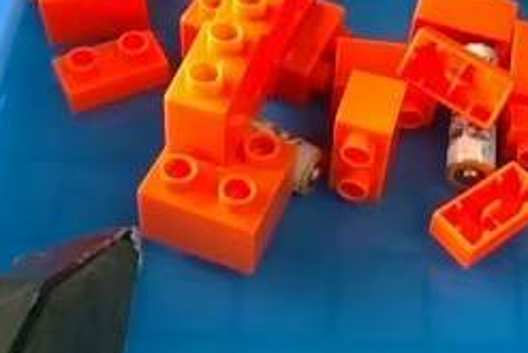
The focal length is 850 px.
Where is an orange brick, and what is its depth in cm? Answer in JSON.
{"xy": [375, 97], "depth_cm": 21.3}
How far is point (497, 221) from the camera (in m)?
0.217
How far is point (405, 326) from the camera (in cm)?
21.0
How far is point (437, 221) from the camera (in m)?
0.214
